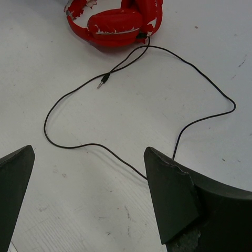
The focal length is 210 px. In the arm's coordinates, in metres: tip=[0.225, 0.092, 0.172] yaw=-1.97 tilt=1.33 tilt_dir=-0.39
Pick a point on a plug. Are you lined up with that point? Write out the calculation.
Plug: pixel (102, 82)
Going straight down, the gripper lands at: (95, 187)
Error right in the image ≈ 0.011 m
Error up in the image ≈ 0.177 m
Image right, in the arm's axes = (cos(yaw), sin(yaw)) = (cos(-1.97), sin(-1.97)) = (-0.389, -0.921)
Image up, in the arm's axes = (-sin(yaw), cos(yaw)) = (0.921, -0.389)
Move = error right * image right + error up * image up = 0.011 * (-0.389, -0.921) + 0.177 * (0.921, -0.389) = (0.159, -0.079) m
Target = tip + move = (0.225, 0.092) + (0.159, -0.079) = (0.384, 0.013) m
Distance to move = sqrt(0.159^2 + (-0.079)^2) = 0.178 m
Lined up (within 0.02 m)? 0.178 >= 0.02, so no
